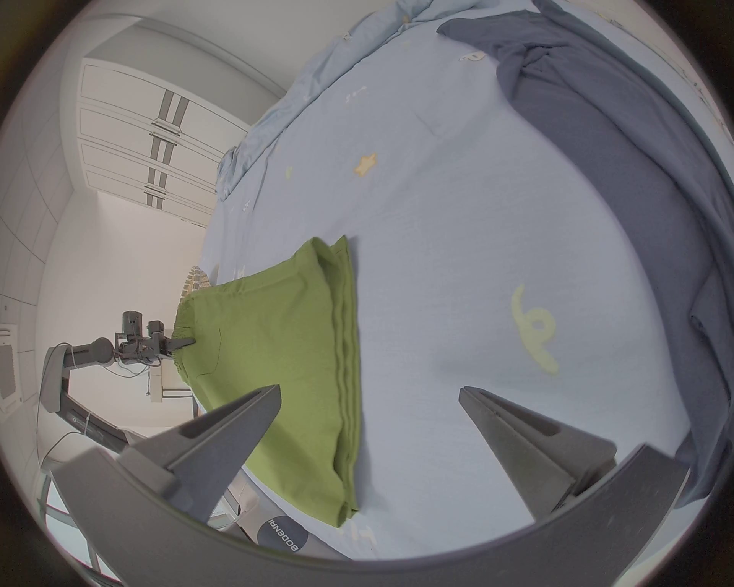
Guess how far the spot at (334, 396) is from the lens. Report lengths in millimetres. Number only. 160
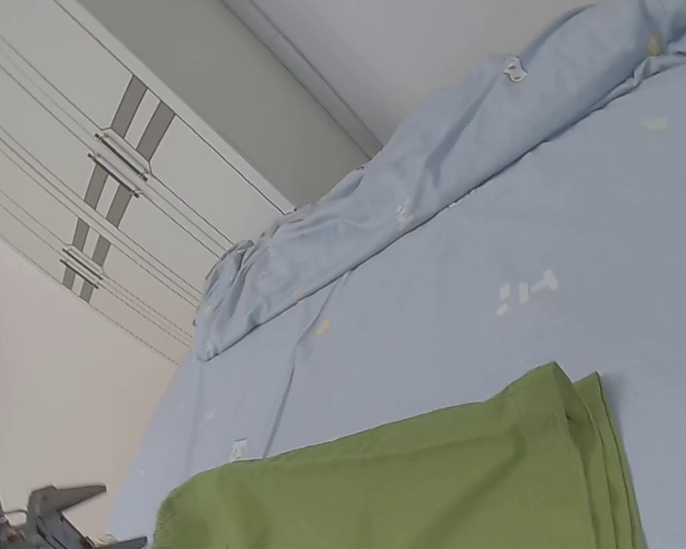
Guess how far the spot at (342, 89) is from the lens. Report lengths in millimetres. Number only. 1573
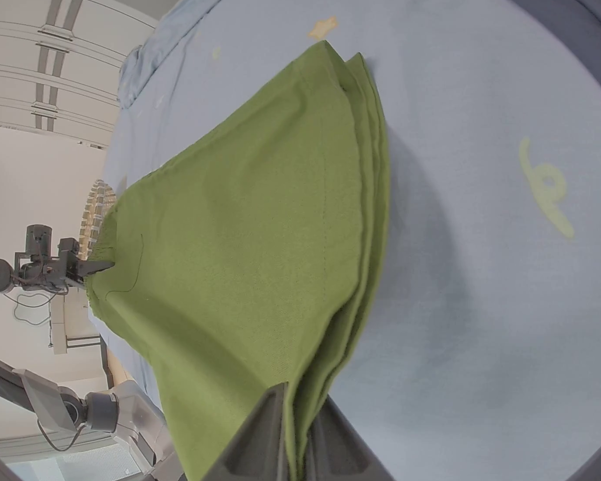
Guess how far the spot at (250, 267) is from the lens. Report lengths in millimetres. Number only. 160
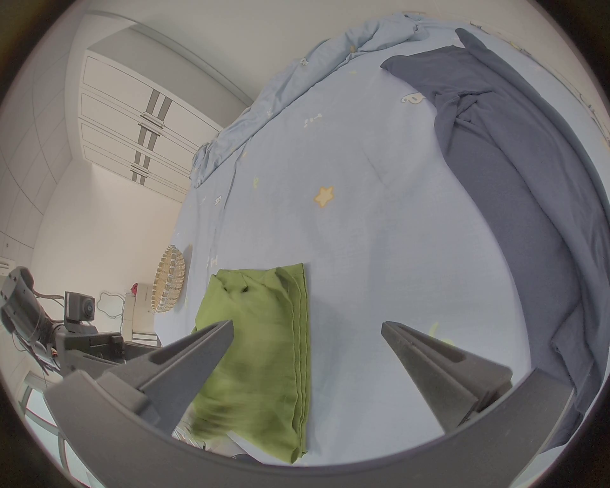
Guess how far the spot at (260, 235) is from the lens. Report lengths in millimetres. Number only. 296
